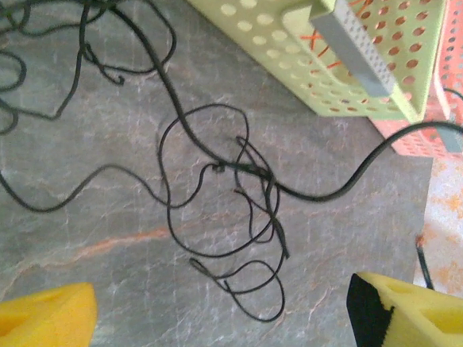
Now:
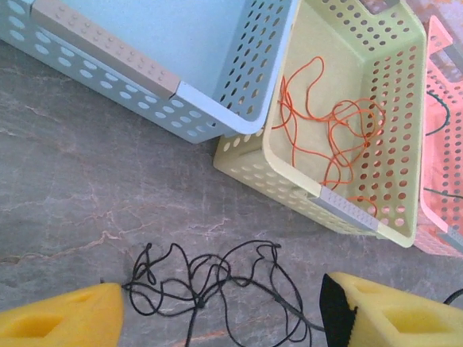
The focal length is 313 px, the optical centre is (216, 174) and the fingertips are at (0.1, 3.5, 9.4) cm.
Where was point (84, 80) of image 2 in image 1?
out of view
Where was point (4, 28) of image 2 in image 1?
out of view
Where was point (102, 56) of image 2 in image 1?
out of view
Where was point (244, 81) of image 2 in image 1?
out of view
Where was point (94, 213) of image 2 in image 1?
out of view
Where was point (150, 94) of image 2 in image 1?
out of view
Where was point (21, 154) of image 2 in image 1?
out of view
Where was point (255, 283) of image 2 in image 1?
[212, 168]
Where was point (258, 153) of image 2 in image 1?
out of view
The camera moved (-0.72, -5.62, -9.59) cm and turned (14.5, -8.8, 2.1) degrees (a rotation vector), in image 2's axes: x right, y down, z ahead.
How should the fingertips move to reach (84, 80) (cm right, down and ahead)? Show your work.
Match in image 1: out of view, so can't triangulate
Depth by eye ≈ 22.3 cm
Right of the camera = (x − centre x) × depth / focal length = (84 − 216) × 22.3 / 313 = -9.4 cm
Down from the camera = (y − centre y) × depth / focal length = (80 − 174) × 22.3 / 313 = -6.7 cm
Offset = (right, down, depth) − fingertips = (-9.4, -6.7, 22.3) − (0.1, 3.5, 9.4) = (-9.5, -10.2, 12.9) cm
Would the fingertips close on that exact spot? no
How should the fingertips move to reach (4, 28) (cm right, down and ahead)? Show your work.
Match in image 1: out of view, so can't triangulate
Depth by eye ≈ 18.9 cm
Right of the camera ≈ -13.0 cm
Down from the camera ≈ -8.9 cm
Offset = (right, down, depth) − fingertips = (-13.0, -8.9, 18.9) − (0.1, 3.5, 9.4) = (-13.1, -12.4, 9.5) cm
Would the fingertips close on that exact spot? no
